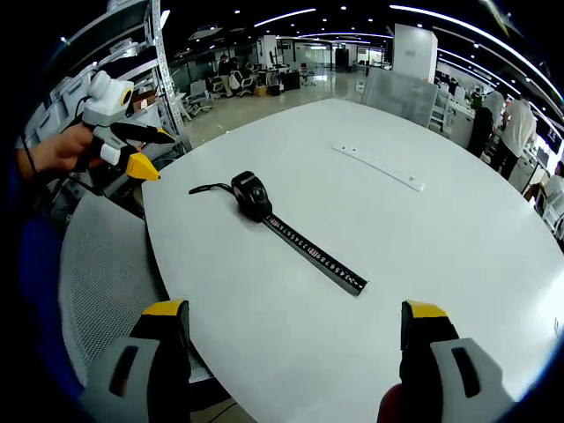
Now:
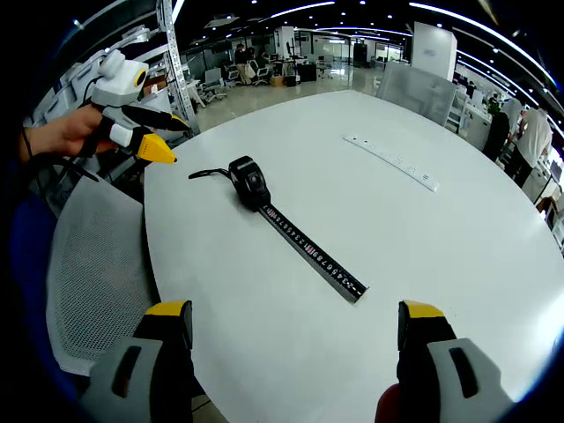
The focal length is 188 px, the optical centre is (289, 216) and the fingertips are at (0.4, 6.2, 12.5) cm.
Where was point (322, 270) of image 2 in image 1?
[327, 270]
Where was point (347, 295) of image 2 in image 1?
[350, 289]
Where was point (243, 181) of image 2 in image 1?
[247, 195]
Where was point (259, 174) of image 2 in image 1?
[261, 188]
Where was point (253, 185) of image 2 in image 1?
[256, 198]
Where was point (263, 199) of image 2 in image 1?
[265, 210]
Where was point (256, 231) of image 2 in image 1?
[261, 239]
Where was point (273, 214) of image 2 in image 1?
[276, 223]
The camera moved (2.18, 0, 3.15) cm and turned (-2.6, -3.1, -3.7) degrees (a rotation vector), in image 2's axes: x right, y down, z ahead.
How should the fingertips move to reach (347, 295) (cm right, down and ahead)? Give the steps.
In image 1: (350, 289)
Lens distortion: small
With the camera's turn undone = (350, 289) rotated by (2.6, 3.1, 3.7) degrees = (356, 285)
Disparity in y = 285 - 295 = -10 px
Pixels from centre = 285 - 216 = 69 px
Depth = (focal length * move down - pixels from centre * move ahead) / disparity = (188 * 0 - 69 * 3.15) / (-10) = (0 - 217.35) / (-10) = -217.35 / (-10) = 21.7 cm
Right of the camera ≈ 7.5 cm
Down from the camera ≈ 10.2 cm
Offset = (right, down, depth) - fingertips = (7.5, 10.2, 21.7) - (0.4, 6.2, 12.5) = (7.1, 4.0, 9.2) cm
Between the fingers? no
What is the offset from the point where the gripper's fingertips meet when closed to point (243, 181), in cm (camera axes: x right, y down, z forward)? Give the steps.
In image 1: (247, 195)
Lens distortion: small
With the camera's turn undone = (247, 195) rotated by (2.6, 3.1, 3.7) degrees = (259, 184)
Disparity in x = 259 - 243 = 16 px
Pixels from centre = 259 - 289 = -30 px
Depth = (focal length * move right - pixels from centre * move ahead) / disparity = (188 * 2.18 - (-30) * 3.15) / 16 = (409.84 - (-94.5)) / 16 = 504.34 / 16 = 31.5 cm
Right of the camera ≈ -7.9 cm
Down from the camera ≈ -6.0 cm
Offset = (right, down, depth) - fingertips = (-7.9, -6.0, 31.5) - (0.4, 6.2, 12.5) = (-8.3, -12.2, 19.0) cm
Between the fingers? no
